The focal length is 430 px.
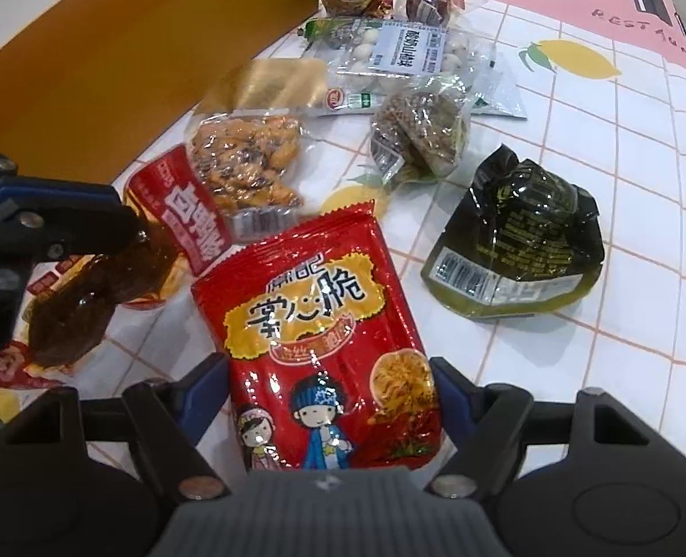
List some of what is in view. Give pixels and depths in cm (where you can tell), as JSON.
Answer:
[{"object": "white-ball pack", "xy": [410, 48], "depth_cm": 22.2}, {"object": "grain pack", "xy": [422, 129], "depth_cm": 17.3}, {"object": "packet", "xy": [78, 300]}, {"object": "lemon-print tablecloth", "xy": [622, 174], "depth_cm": 20.9}, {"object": "red noodle-snack bag", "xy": [330, 329], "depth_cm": 13.4}, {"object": "dark green pack", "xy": [519, 237], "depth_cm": 17.1}]

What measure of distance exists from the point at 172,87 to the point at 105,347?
159 mm

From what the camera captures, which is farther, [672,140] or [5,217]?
[672,140]

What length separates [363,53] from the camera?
8.94 inches

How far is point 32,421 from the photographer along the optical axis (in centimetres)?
6.7

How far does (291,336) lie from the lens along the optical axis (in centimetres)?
13.4

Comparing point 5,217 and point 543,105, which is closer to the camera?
point 5,217

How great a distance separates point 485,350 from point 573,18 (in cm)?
31.0

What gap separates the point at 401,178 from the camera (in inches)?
7.71

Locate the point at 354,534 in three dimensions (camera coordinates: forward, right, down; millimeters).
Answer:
(48, 2, 33)

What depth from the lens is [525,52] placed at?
0.261 metres

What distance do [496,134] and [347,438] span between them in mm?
189

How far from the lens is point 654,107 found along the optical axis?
231 millimetres

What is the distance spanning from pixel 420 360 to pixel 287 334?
42 millimetres

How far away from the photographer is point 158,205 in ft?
0.478

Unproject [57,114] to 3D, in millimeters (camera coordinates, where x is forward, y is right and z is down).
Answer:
(175, -148, -84)

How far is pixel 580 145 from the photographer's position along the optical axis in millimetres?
221
